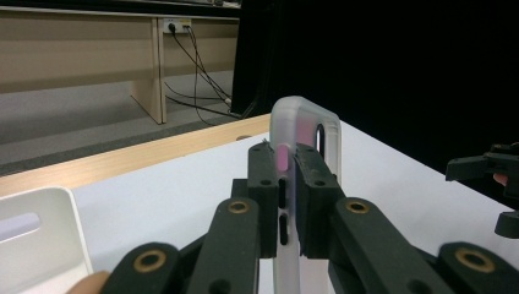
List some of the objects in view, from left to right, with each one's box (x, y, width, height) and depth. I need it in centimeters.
1. white plastic basket: [0, 186, 92, 108]; 24.3 cm
2. power outlet: [163, 18, 28, 16]; 150.1 cm

